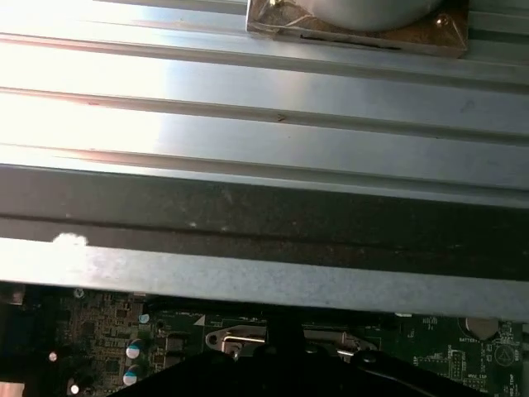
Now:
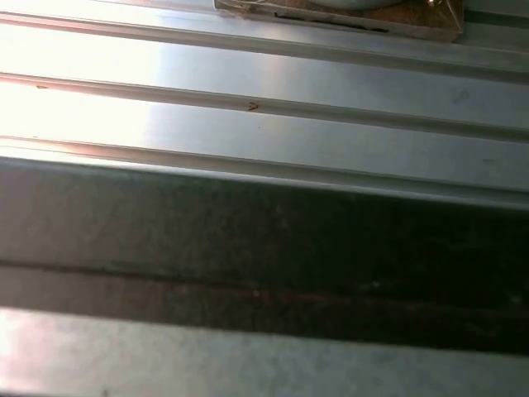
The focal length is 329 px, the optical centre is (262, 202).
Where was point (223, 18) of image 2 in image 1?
[253, 39]
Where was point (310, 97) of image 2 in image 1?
[332, 109]
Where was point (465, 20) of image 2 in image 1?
[470, 38]
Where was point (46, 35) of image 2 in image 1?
[97, 58]
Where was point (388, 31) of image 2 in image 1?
[400, 49]
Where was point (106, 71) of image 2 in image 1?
[150, 88]
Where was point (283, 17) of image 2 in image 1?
[307, 38]
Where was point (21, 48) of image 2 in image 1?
[76, 70]
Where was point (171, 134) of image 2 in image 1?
[210, 144]
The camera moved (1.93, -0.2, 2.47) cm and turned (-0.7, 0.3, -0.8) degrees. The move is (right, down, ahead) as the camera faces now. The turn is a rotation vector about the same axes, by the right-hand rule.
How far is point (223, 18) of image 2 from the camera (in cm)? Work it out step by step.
In image 1: (253, 39)
Lens distortion: small
With the camera's turn undone = (253, 39) rotated by (0.7, -0.3, 0.8) degrees = (254, 34)
Disparity in x = 254 − 223 = 31 px
Pixels from centre = 254 − 262 = -8 px
Depth = (focal length × move right − pixels from centre × move ahead) ÷ disparity = (329 × 1.93 − (-8) × 2.47) ÷ 31 = (634.97 − (-19.76)) ÷ 31 = 654.73 ÷ 31 = 21.1 cm
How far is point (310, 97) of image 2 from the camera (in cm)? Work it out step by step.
In image 1: (332, 109)
Lens distortion: small
With the camera's turn undone = (332, 109) rotated by (0.7, -0.3, 0.8) degrees = (332, 106)
Disparity in x = 332 − 310 = 22 px
Pixels from centre = 332 − 262 = 70 px
Depth = (focal length × move right − pixels from centre × move ahead) ÷ disparity = (329 × 1.93 − 70 × 2.47) ÷ 22 = (634.97 − 172.9) ÷ 22 = 462.07 ÷ 22 = 21.0 cm
